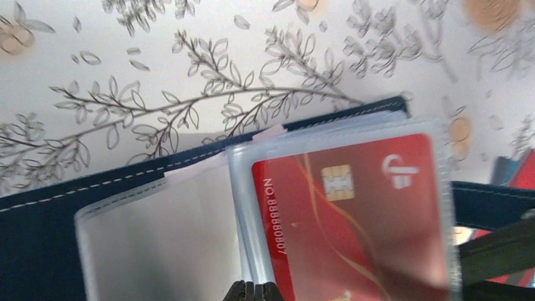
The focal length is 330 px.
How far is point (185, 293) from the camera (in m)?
0.103
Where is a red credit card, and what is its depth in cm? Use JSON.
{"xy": [348, 197], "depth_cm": 10.1}
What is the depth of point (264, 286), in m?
0.088
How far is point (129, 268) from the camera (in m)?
0.091
